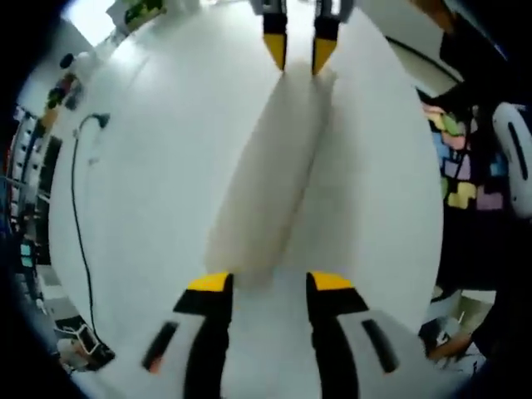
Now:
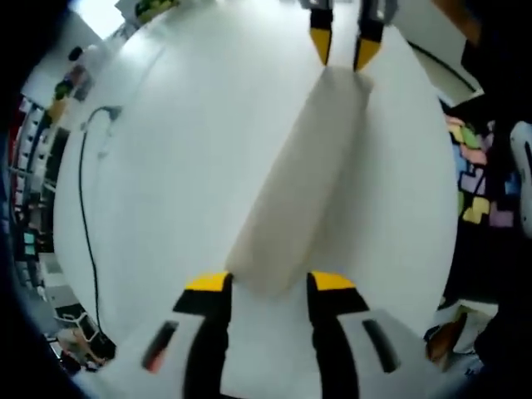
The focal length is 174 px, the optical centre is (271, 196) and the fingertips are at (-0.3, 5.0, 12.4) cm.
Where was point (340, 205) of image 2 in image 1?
[313, 200]
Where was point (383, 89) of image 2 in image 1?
[354, 84]
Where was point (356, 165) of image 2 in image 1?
[326, 161]
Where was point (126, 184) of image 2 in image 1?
[115, 189]
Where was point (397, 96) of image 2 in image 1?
[369, 90]
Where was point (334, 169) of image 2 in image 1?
[296, 170]
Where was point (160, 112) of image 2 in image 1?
[145, 118]
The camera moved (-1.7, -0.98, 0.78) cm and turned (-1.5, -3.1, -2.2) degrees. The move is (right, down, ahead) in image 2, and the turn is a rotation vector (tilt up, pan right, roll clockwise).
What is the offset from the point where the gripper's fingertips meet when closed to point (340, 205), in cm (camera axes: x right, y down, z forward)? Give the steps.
In image 1: (313, 200)
Lens distortion: too large to triangulate
Depth ≈ 14.7 cm
Right of the camera ≈ 6.2 cm
Down from the camera ≈ 0.8 cm
Offset = (right, down, depth) - fingertips = (6.2, 0.8, 14.7) - (-0.3, 5.0, 12.4) = (6.5, -4.2, 2.3) cm
Between the fingers? no
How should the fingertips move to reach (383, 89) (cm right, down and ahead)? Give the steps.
In image 1: (354, 84)
Lens distortion: too large to triangulate
Depth ≈ 15.8 cm
Right of the camera ≈ 14.6 cm
Down from the camera ≈ -13.9 cm
Offset = (right, down, depth) - fingertips = (14.6, -13.9, 15.8) - (-0.3, 5.0, 12.4) = (14.9, -18.9, 3.4) cm
Between the fingers? no
